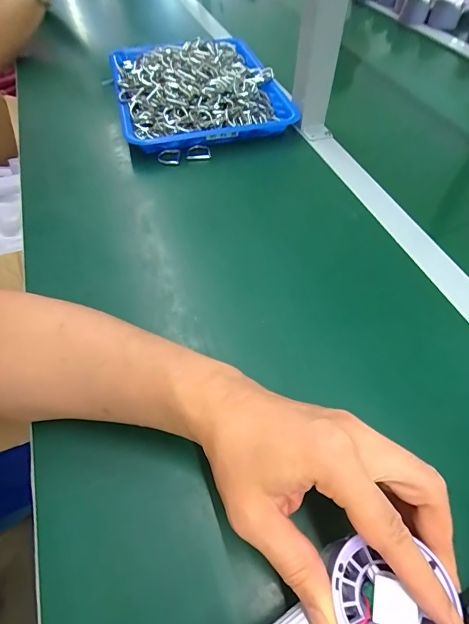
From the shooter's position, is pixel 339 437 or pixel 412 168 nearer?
pixel 339 437

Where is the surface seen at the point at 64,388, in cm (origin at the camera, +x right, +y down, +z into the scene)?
(-11.4, 5.1, 24.5)

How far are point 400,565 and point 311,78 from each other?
539 millimetres

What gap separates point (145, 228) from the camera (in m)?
0.432

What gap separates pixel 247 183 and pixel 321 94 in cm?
16.8

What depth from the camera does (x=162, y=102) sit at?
20.57 inches

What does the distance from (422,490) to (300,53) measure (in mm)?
511

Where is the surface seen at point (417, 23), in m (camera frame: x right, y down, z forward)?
(0.400, -0.634, 0.801)

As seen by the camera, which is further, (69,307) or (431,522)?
(69,307)

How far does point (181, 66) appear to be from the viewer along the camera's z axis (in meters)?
0.540

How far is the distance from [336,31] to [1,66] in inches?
24.23

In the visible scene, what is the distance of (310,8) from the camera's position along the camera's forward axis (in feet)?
1.409

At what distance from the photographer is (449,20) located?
780mm

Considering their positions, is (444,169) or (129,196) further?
(444,169)

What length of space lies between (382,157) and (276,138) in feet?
1.489

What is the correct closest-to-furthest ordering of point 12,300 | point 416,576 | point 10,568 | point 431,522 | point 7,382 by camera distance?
1. point 416,576
2. point 431,522
3. point 7,382
4. point 12,300
5. point 10,568

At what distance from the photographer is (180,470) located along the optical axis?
27.1 centimetres

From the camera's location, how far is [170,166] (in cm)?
49.7

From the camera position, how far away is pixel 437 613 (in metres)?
0.169

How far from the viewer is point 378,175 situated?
2.889 feet

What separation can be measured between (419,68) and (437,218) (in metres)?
0.349

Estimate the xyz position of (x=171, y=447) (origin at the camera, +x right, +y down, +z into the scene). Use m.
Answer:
(-0.047, 0.102, 0.273)

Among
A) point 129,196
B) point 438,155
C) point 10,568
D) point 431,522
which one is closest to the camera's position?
point 431,522
